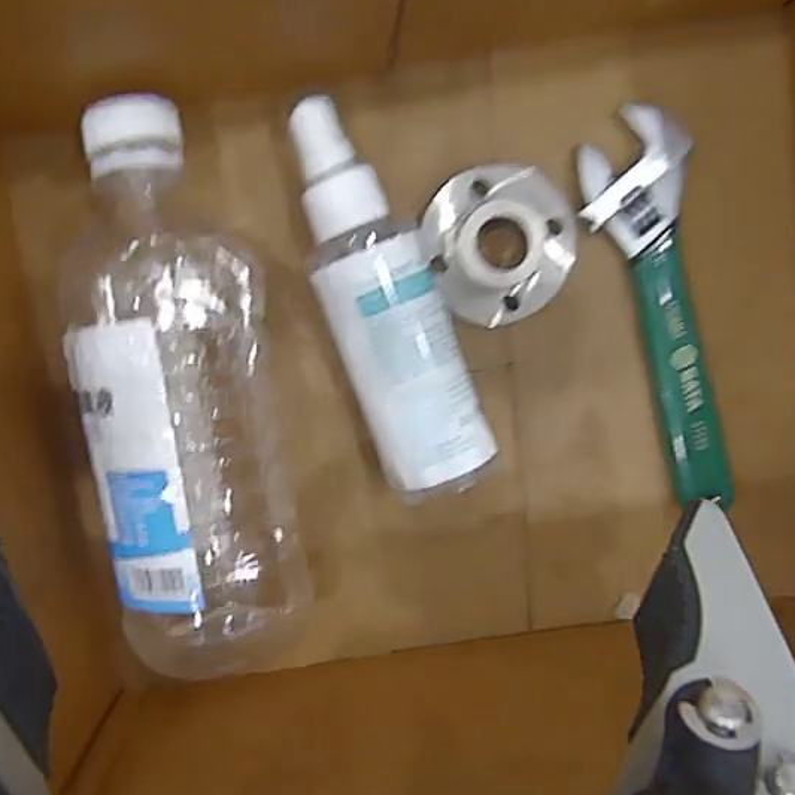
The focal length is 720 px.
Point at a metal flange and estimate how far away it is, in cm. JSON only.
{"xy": [498, 243], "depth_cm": 25.9}
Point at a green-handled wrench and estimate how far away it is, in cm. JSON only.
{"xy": [668, 334], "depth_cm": 26.0}
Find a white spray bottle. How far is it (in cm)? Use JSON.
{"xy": [390, 316], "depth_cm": 23.5}
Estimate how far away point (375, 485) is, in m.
0.283
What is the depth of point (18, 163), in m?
0.260
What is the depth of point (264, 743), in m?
0.256
